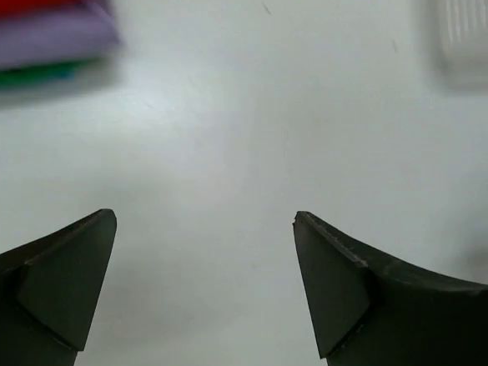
The distance from the fingertips to the lavender shirt at (79, 31) is 224 mm.
